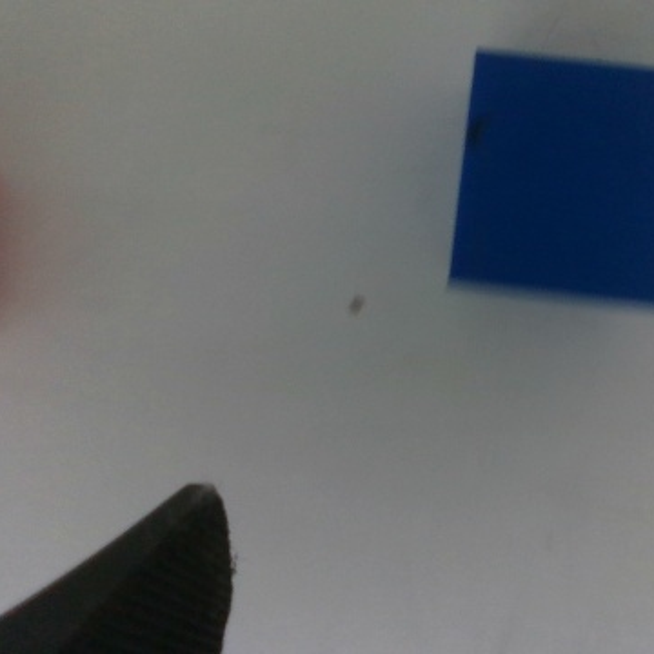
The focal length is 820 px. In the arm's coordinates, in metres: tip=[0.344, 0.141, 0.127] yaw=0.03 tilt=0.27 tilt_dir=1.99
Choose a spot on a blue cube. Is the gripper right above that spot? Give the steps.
Blue cube: at (580, 135)
Going straight down, the gripper lands at: (500, 395)
Error right in the image ~ 0.017 m
Error up in the image ~ 0.066 m
Image right, in the arm's axes = (cos(yaw), sin(yaw)) = (cos(0.03), sin(0.03)) = (1.000, 0.030)
Image up, in the arm's axes = (-sin(yaw), cos(yaw)) = (-0.030, 1.000)
Move = error right * image right + error up * image up = 0.017 * (1.000, 0.030) + 0.066 * (-0.030, 1.000) = (0.015, 0.067) m
Target = tip + move = (0.344, 0.141) + (0.015, 0.067) = (0.359, 0.208) m
Length of the move = sqrt(0.015**2 + 0.067**2) = 0.069 m
Lined up (within 0.02 m)? 0.069 >= 0.02, so no
